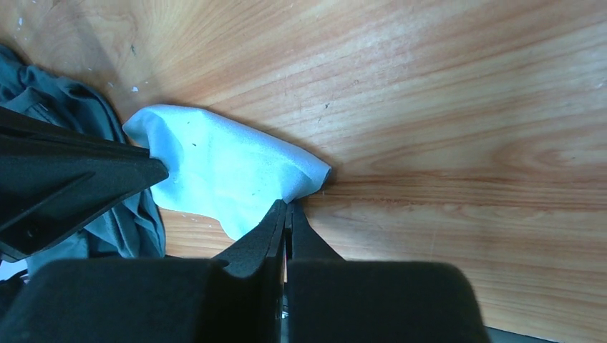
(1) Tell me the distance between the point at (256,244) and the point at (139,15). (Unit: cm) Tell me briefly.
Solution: They're about 13.0 cm apart.
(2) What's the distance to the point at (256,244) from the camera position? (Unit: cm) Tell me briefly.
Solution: That's 9.0 cm.
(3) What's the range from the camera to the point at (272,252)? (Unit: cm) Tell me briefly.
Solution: The point at (272,252) sits about 8.5 cm away.
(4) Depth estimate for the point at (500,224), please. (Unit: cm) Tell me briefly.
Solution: It's 10.0 cm away.
